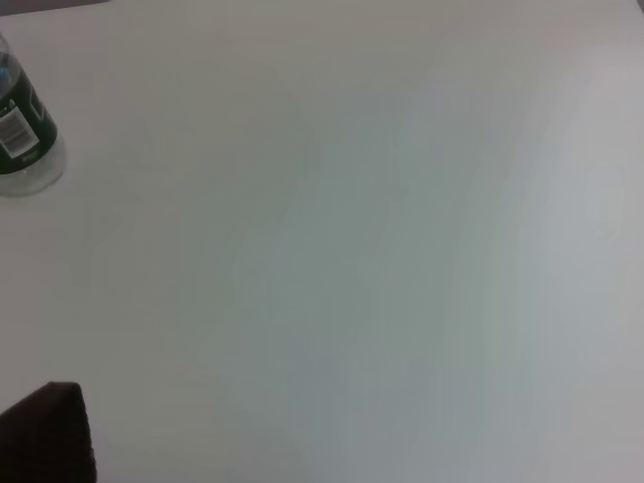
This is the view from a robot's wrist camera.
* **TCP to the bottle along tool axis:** 360 millimetres
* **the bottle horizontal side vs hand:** Left
